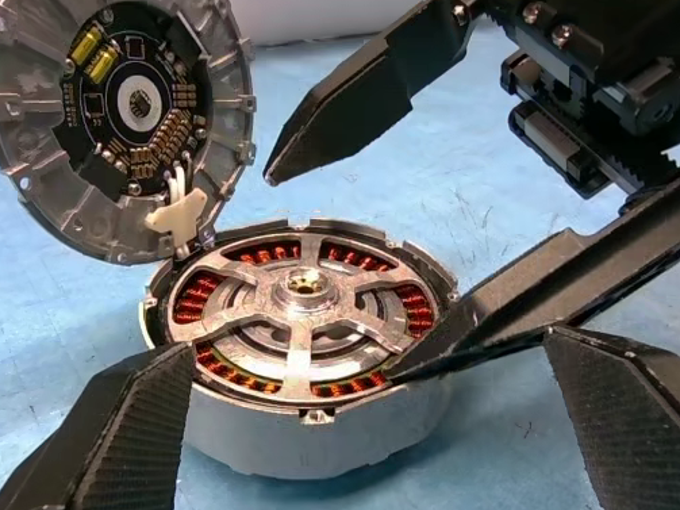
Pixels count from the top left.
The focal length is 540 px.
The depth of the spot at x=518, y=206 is 29.3 cm.
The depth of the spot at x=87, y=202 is 13.8 cm.
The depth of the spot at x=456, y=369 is 13.5 cm.
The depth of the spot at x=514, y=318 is 12.1 cm.
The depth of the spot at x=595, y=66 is 11.9 cm.
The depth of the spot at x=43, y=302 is 20.2 cm.
